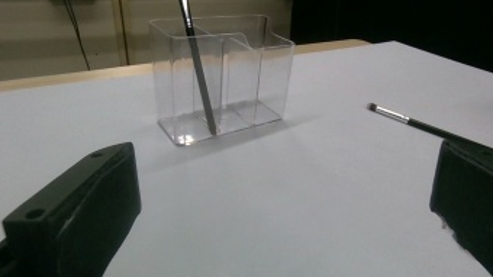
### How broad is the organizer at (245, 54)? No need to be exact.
It measures about 13 cm.

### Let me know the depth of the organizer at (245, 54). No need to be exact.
The depth is 28 cm.

